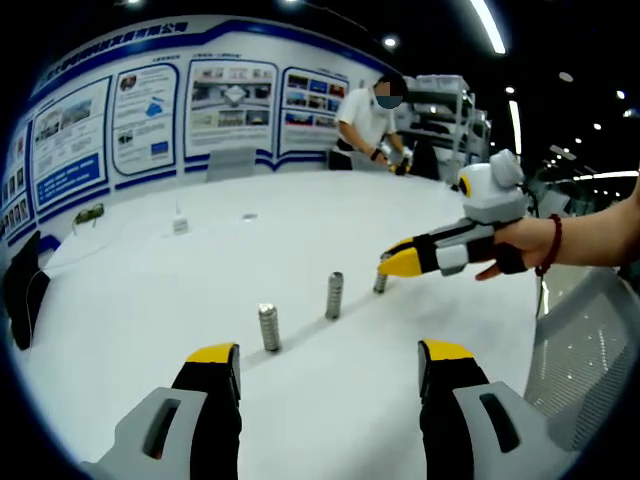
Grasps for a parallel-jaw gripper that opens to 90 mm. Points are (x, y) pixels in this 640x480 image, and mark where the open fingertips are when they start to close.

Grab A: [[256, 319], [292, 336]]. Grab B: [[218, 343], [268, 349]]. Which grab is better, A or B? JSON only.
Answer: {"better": "A", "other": "slips"}

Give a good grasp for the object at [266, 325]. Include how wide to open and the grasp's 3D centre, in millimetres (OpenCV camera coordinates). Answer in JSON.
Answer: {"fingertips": [[245, 330], [295, 333]], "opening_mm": 45, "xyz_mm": [-48, 77, 171]}

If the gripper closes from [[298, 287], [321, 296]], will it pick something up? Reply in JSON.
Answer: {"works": false, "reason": "finger_hits_object"}

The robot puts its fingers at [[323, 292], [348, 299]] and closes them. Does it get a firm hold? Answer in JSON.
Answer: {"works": true}

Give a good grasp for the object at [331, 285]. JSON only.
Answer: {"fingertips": [[315, 299], [353, 296]]}

